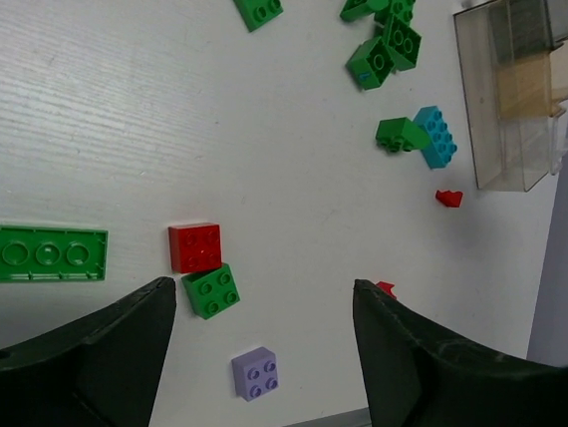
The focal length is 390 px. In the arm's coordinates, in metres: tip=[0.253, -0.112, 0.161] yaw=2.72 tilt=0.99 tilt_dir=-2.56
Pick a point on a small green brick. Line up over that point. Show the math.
Small green brick: at (371, 64)
Going straight down, the gripper lands at: (132, 249)
Error right in the image ≈ 0.207 m
Error up in the image ≈ 0.156 m
Image right, in the arm's axes = (cos(yaw), sin(yaw)) = (cos(2.72), sin(2.72)) = (-0.912, 0.409)
Image up, in the arm's axes = (-sin(yaw), cos(yaw)) = (-0.409, -0.912)
Move = error right · image right + error up · image up = 0.207 · (-0.912, 0.409) + 0.156 · (-0.409, -0.912) = (-0.253, -0.058) m
New position = tip + move = (0.253, -0.112) + (-0.253, -0.058) = (0.000, -0.170) m
Length of the move = √((-0.253)² + (-0.058)²) = 0.260 m
Already lined up (within 0.02 m)? 0.260 ≥ 0.02, so no
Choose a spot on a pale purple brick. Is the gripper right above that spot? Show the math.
Pale purple brick: at (256, 366)
Going straight down, the gripper lands at: (132, 249)
Error right in the image ≈ 0.091 m
Error up in the image ≈ -0.101 m
Image right, in the arm's axes = (cos(yaw), sin(yaw)) = (cos(2.72), sin(2.72)) = (-0.912, 0.409)
Image up, in the arm's axes = (-sin(yaw), cos(yaw)) = (-0.409, -0.912)
Move = error right · image right + error up · image up = 0.091 · (-0.912, 0.409) + (-0.101) · (-0.409, -0.912) = (-0.042, 0.129) m
New position = tip + move = (0.253, -0.112) + (-0.042, 0.129) = (0.211, 0.017) m
Length of the move = √((-0.042)² + 0.129²) = 0.136 m
Lined up (within 0.02 m)? 0.136 ≥ 0.02, so no
